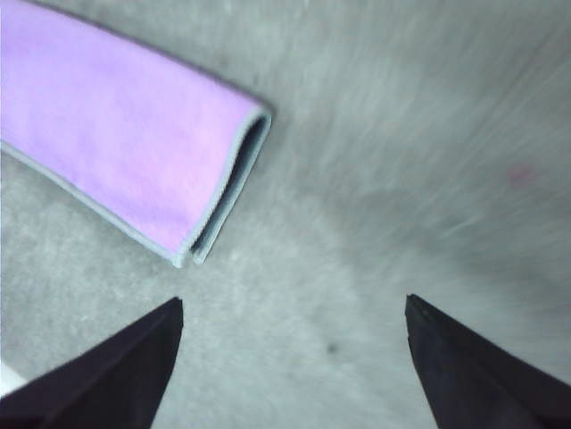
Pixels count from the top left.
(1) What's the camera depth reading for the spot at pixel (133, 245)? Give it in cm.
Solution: 27.0
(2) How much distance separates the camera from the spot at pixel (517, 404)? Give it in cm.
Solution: 7.2
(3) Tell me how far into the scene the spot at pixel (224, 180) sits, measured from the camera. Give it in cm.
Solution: 23.3
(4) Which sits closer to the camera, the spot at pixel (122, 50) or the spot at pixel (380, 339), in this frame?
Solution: spot at pixel (380, 339)
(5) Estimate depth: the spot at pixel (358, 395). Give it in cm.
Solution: 21.3
